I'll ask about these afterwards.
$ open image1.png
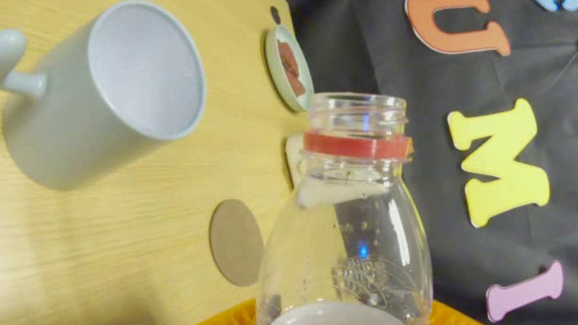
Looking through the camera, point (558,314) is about 622 millimetres away.
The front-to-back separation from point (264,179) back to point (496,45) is 273 millimetres.
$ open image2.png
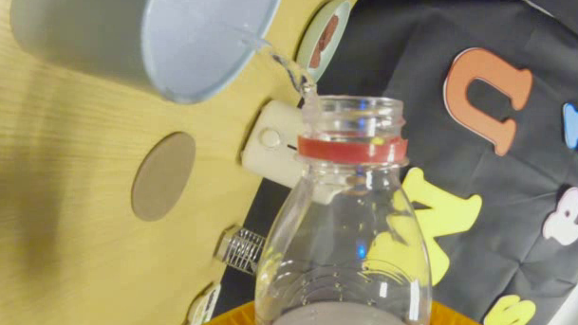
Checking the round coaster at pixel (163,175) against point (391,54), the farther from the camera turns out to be point (391,54).
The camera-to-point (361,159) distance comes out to 84 millimetres.
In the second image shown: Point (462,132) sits 803 millimetres from the camera.
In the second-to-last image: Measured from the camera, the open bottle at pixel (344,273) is 79 millimetres away.
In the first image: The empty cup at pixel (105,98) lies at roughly 92 millimetres from the camera.
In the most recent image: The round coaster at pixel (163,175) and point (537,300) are 1364 millimetres apart.
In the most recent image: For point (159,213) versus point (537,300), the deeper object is point (537,300).
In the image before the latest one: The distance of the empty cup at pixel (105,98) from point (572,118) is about 1088 millimetres.
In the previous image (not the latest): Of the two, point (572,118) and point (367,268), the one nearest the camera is point (367,268).
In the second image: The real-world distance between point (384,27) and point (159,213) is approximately 805 millimetres.
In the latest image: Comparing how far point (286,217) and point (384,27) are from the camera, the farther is point (384,27).
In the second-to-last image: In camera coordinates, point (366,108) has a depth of 84 millimetres.
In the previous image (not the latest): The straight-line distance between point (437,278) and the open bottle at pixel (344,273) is 847 millimetres.
